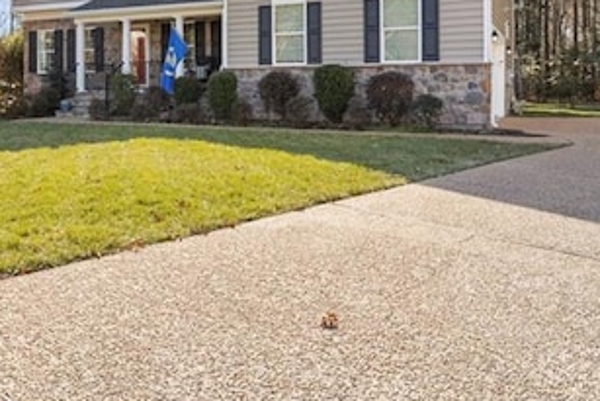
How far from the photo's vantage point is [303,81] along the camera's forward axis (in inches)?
640

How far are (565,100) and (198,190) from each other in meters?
28.1

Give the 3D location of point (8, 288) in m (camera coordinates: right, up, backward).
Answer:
(-1.85, -0.56, -4.02)

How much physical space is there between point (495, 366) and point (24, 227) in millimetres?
3752

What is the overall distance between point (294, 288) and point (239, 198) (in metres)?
2.62

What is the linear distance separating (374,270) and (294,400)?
6.31 feet

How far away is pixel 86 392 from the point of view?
8.97ft

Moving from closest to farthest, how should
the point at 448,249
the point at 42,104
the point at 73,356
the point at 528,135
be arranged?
the point at 73,356, the point at 448,249, the point at 528,135, the point at 42,104

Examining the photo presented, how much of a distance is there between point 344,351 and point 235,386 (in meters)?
0.65

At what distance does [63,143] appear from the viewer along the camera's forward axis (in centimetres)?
1031

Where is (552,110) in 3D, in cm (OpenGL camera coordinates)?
(932, 346, -2530)

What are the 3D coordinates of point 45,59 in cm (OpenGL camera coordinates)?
(-878, 484, -2126)

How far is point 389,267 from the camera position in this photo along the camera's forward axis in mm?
4696

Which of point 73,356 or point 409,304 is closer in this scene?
point 73,356

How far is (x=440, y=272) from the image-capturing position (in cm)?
461

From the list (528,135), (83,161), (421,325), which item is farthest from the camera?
(528,135)

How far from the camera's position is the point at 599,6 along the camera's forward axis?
117 ft

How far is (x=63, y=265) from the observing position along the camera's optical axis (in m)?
4.56

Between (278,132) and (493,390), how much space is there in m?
10.8

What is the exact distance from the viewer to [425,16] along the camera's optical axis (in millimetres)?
15016

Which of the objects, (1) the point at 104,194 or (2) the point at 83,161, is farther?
(2) the point at 83,161

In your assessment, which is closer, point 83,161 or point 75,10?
point 83,161

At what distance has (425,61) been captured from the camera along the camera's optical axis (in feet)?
49.6
